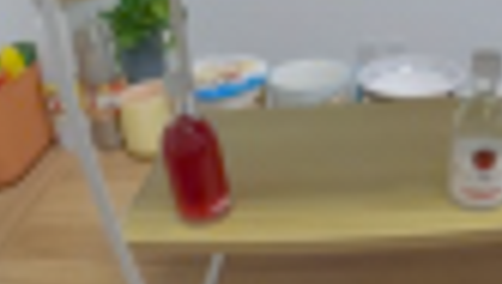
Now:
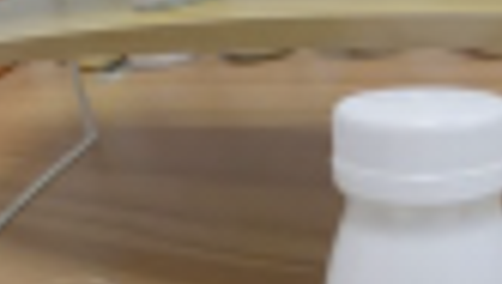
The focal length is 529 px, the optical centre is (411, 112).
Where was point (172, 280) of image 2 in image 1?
out of view
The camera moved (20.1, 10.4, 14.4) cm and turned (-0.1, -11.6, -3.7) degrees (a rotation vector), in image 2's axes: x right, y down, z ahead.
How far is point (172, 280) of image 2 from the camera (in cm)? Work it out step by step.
In image 1: out of view, so can't triangulate
Depth by eye: about 27.1 cm
